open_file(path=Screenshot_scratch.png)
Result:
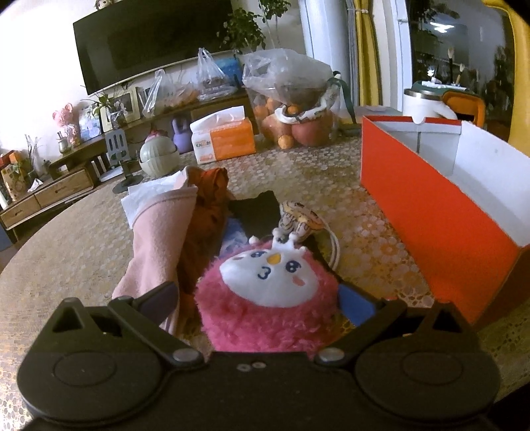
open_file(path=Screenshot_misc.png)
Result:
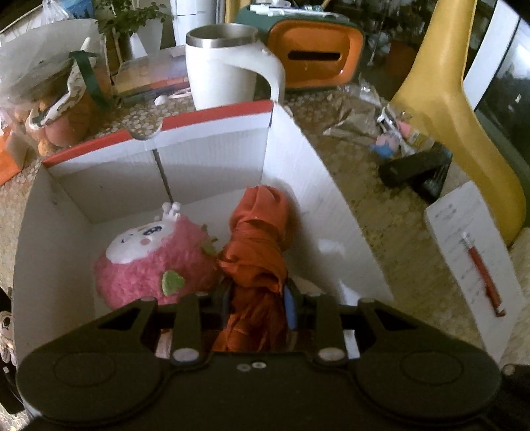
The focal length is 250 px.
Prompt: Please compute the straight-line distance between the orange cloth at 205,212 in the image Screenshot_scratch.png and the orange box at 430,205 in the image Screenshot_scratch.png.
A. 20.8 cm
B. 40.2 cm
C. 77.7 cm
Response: A.

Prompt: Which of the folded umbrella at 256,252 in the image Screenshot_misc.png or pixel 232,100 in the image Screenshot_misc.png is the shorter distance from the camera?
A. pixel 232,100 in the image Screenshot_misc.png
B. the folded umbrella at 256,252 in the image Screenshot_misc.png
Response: B.

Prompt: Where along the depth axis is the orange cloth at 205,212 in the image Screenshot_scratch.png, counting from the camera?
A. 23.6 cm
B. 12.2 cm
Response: A.

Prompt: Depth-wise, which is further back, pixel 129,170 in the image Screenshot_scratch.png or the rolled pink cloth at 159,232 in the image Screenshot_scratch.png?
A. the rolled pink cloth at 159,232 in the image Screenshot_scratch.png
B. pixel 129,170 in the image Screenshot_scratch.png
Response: B.

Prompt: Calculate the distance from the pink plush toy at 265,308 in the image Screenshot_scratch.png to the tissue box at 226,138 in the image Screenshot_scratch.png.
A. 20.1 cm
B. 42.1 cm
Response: B.

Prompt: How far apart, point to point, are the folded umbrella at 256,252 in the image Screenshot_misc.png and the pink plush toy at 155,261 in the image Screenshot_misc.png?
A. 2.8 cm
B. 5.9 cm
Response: B.

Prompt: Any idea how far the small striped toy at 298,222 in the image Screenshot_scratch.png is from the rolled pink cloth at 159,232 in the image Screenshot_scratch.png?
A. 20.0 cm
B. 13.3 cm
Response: B.

